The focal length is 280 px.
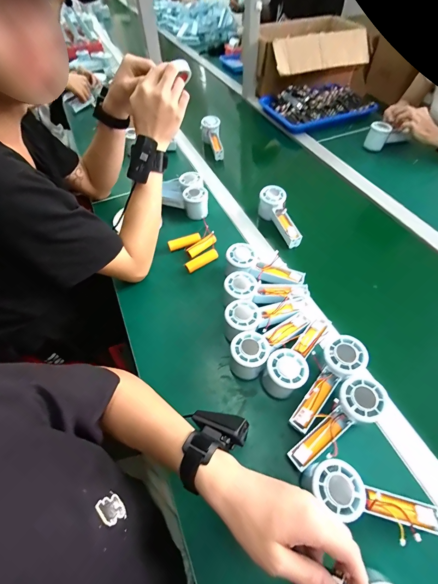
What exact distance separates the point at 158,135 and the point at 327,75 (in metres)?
0.981

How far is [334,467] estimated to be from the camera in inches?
12.83

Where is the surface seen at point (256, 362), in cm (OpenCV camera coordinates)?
(5.5, 10.2, 40.3)

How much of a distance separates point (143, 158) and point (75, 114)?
899 millimetres

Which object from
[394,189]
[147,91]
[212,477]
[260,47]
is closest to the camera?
[212,477]

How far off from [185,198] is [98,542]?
59.4 cm

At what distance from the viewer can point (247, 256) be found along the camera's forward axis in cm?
52.3

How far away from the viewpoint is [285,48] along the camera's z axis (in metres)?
0.930

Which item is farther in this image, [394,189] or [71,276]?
[394,189]

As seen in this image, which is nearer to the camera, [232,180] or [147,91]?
[147,91]

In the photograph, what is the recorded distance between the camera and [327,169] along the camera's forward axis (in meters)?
0.973

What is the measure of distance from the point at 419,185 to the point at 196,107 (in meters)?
1.379

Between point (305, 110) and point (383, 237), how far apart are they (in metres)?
0.496

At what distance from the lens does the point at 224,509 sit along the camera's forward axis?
10.70 inches

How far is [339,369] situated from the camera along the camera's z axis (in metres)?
0.396

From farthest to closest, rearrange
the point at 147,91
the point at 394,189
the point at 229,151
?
the point at 229,151 > the point at 394,189 > the point at 147,91

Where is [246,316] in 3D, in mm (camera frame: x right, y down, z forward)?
(44, 39, 447)

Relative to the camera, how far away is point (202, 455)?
301 millimetres

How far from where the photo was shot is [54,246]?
421 millimetres

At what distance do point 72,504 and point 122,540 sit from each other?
6.0cm

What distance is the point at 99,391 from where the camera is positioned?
339 millimetres

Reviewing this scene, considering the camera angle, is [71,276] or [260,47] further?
[260,47]

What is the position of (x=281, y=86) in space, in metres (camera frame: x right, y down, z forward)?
(0.229, -0.757, 1.028)
